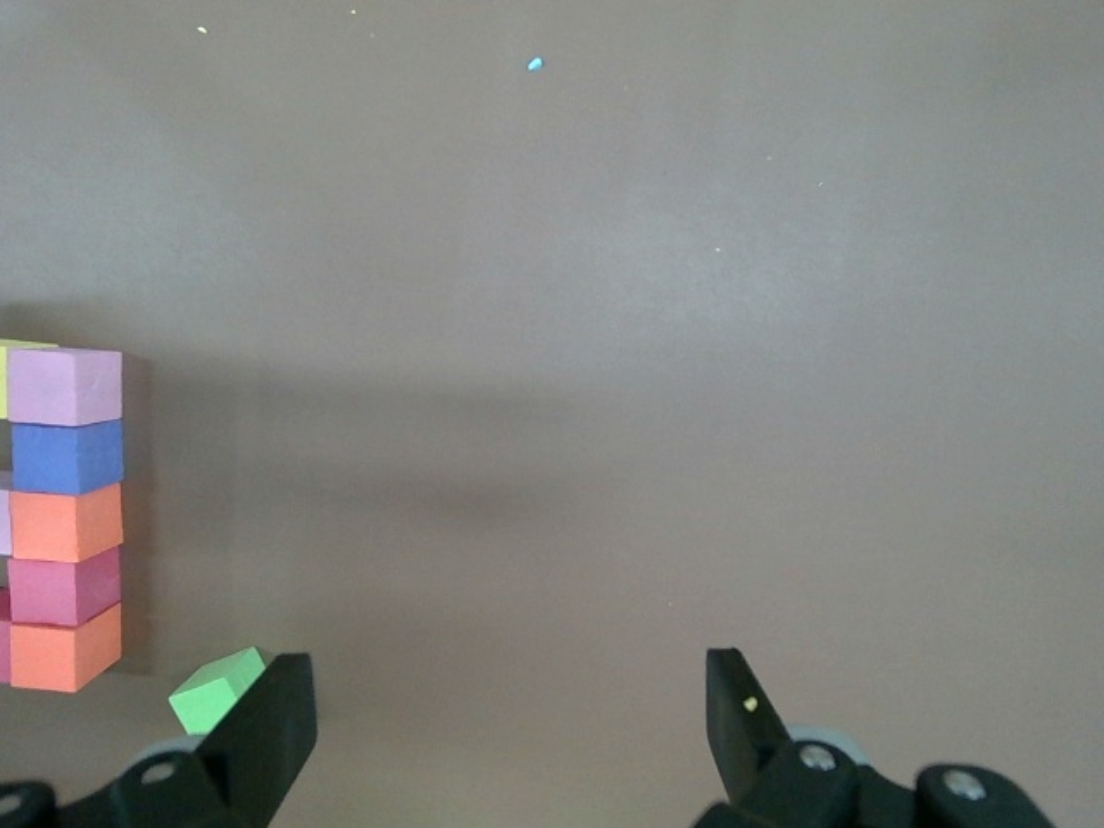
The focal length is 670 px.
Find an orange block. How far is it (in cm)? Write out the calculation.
Pixel: (56, 526)
Edge pixels: (64, 495), (69, 562)
Size in pixels = sqrt((69 - 64)**2 + (562 - 495)**2) = 67 px
Real size ~ 6.0 cm
Depth = focal length * real size / size in pixels = 670 * 6.0 / 67 = 60.0 cm
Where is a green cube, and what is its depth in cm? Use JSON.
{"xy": [219, 682], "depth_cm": 59.2}
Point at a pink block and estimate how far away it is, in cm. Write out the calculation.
Pixel: (56, 594)
Edge pixels: (62, 562), (70, 625)
Size in pixels = sqrt((70 - 62)**2 + (625 - 562)**2) = 64 px
Real size ~ 5.8 cm
Depth = focal length * real size / size in pixels = 670 * 5.8 / 64 = 60.7 cm
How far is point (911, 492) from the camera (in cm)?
60.2
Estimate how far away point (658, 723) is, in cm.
64.5
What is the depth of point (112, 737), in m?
0.673
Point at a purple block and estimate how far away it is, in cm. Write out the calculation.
Pixel: (59, 387)
Edge pixels: (65, 349), (65, 425)
Size in pixels = 425 - 349 = 76 px
Real size ~ 6.5 cm
Depth = focal length * real size / size in pixels = 670 * 6.5 / 76 = 57.3 cm
